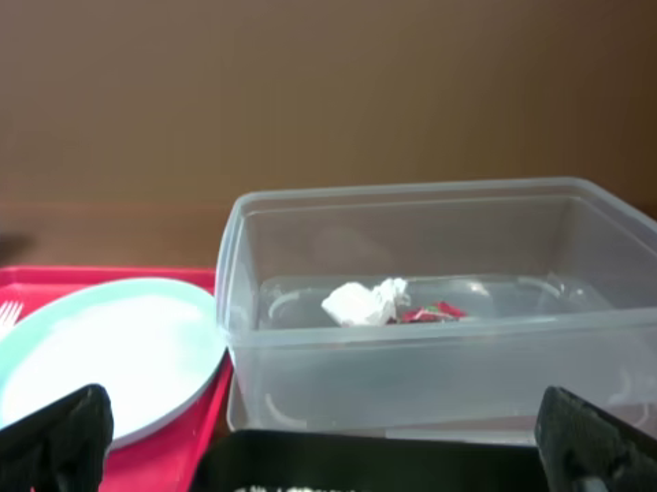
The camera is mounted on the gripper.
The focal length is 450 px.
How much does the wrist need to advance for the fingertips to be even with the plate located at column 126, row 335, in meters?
0.236 m more.

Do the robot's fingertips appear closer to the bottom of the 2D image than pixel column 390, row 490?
No.

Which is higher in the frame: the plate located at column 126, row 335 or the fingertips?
In the frame, the plate located at column 126, row 335 appears higher than the fingertips.

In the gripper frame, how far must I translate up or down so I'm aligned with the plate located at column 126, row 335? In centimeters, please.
It's 15.5 cm down.

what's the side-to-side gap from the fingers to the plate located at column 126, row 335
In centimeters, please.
It's 17.0 cm left.

